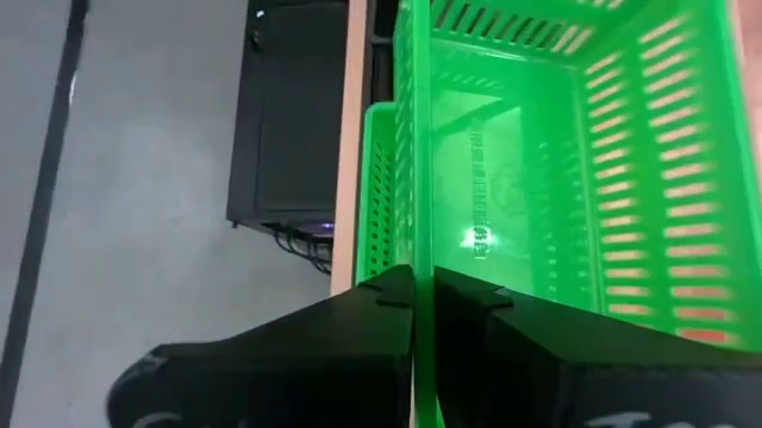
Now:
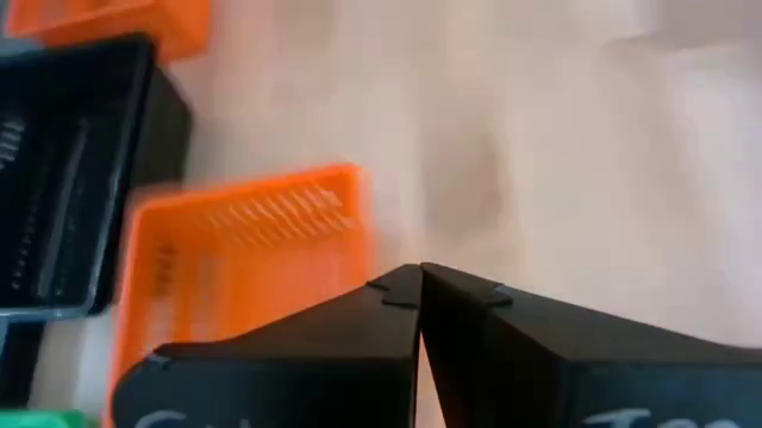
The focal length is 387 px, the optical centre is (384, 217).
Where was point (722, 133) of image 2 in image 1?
out of view
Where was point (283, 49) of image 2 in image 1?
out of view
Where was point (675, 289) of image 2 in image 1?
out of view
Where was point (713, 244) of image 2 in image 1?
out of view
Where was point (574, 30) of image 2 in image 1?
out of view
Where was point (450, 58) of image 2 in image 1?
out of view
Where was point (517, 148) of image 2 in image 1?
out of view
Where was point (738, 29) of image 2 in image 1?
out of view
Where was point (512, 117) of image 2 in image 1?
out of view
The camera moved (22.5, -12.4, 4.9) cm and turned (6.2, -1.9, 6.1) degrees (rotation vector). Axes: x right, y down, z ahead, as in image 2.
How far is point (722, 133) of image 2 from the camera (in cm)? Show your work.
Match in image 1: out of view, so can't triangulate
Depth ≈ 18.7 cm
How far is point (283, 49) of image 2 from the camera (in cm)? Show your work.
Match in image 1: out of view, so can't triangulate
Depth ≈ 25.7 cm
